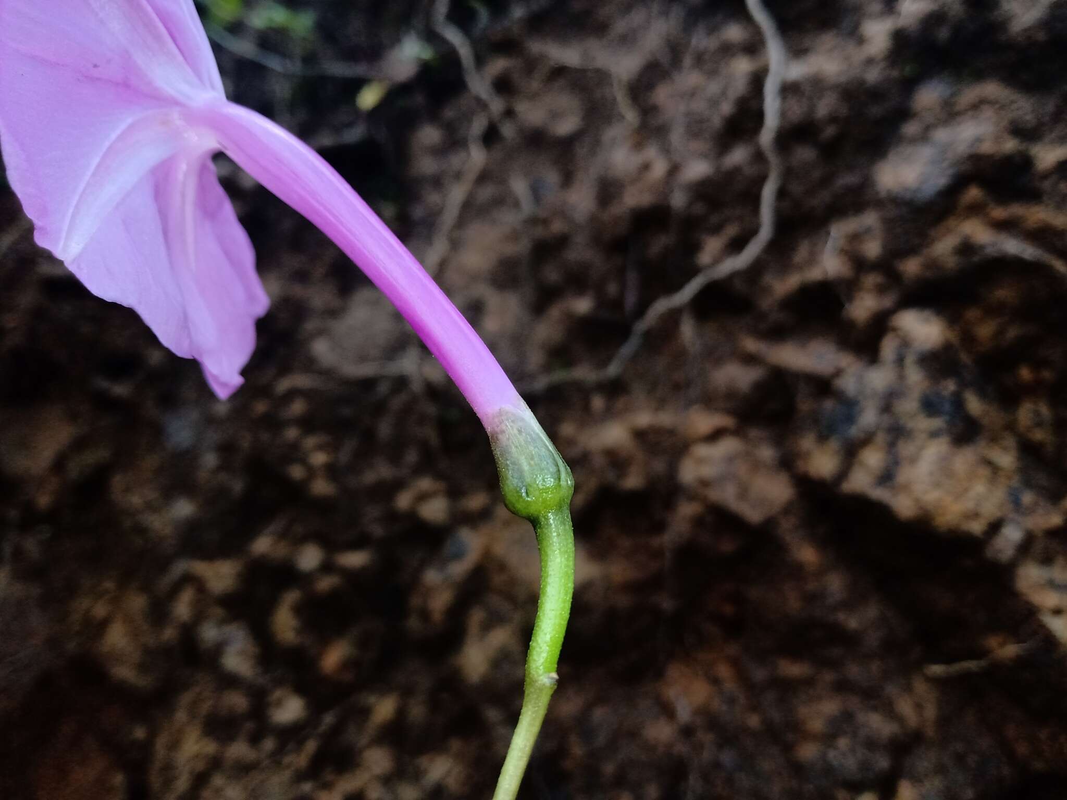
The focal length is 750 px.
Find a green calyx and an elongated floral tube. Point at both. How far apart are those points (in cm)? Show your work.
Green calyx: pixel (528, 466), depth ≈ 6.8 cm
Elongated floral tube: pixel (363, 247), depth ≈ 7.9 cm
Offset across the image ≈ 2.8 cm
Depth offset = 7.9 - 6.8 = 1.1 cm
Straight-line distance = √(offset across the image² + depth offset²) = √(2.8² + 1.1²) = 3.0 cm
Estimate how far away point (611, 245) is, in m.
0.113
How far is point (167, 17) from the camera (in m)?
0.078
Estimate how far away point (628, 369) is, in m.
0.112
